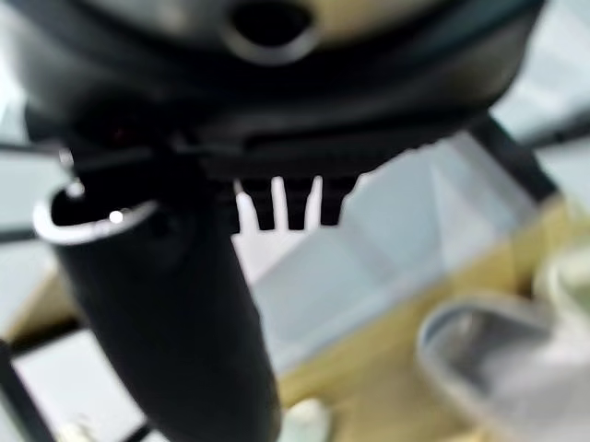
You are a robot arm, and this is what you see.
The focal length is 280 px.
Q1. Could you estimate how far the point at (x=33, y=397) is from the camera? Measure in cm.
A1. Roughly 29.1 centimetres.

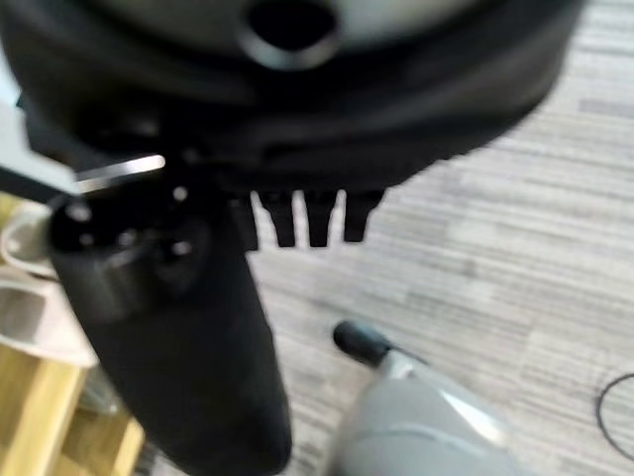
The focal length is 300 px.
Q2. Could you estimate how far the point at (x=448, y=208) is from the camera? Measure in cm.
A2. Roughly 56.9 centimetres.

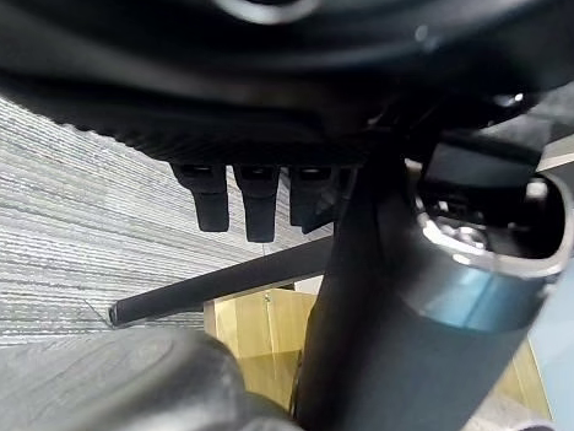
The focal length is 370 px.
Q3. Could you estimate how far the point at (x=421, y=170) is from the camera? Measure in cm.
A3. Roughly 6.4 centimetres.

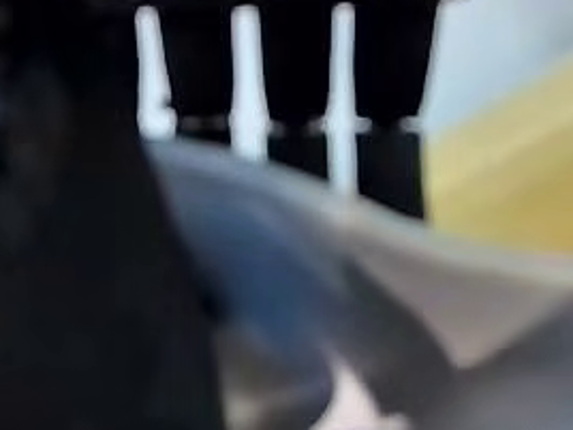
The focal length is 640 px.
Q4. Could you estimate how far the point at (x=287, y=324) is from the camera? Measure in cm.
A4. Roughly 10.2 centimetres.

